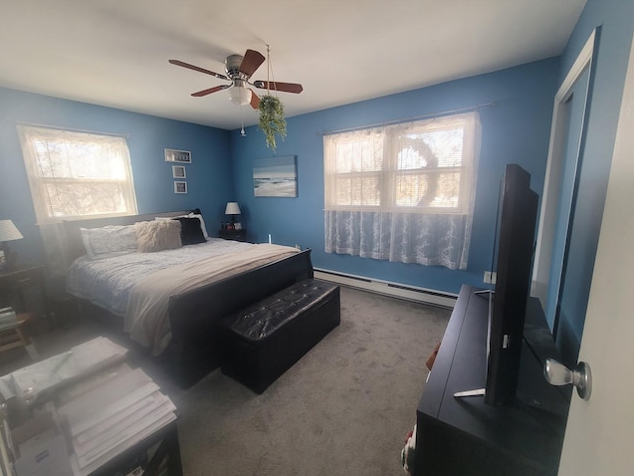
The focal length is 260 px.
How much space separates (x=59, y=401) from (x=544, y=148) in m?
3.71

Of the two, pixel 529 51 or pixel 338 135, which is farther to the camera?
pixel 338 135

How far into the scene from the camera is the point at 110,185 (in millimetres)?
3344

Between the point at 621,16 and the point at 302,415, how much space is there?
2.48m

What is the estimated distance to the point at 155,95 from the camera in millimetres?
2890

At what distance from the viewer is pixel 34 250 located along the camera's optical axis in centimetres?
282

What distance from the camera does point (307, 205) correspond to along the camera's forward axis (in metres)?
4.00

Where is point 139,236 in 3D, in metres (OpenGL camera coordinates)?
(-2.13, 0.02, -3.08)

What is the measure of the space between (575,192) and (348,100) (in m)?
2.54

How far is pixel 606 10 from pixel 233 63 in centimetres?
227

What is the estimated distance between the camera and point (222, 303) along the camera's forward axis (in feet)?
6.61

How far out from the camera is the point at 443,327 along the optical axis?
8.48 feet

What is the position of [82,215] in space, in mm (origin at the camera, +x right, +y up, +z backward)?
(-2870, 275, -3127)

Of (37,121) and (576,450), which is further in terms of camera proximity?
(37,121)

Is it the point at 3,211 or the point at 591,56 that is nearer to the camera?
the point at 591,56

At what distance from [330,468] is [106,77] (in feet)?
11.7

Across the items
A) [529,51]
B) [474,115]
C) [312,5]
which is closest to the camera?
[312,5]

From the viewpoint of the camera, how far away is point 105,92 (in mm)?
2764

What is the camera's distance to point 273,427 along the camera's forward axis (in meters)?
1.54

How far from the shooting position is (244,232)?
4.61 meters

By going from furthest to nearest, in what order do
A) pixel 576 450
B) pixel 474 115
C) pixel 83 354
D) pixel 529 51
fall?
pixel 474 115 > pixel 529 51 > pixel 83 354 > pixel 576 450

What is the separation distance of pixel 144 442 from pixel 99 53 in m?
2.69

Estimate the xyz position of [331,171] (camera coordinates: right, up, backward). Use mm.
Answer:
(209, 919, -3551)
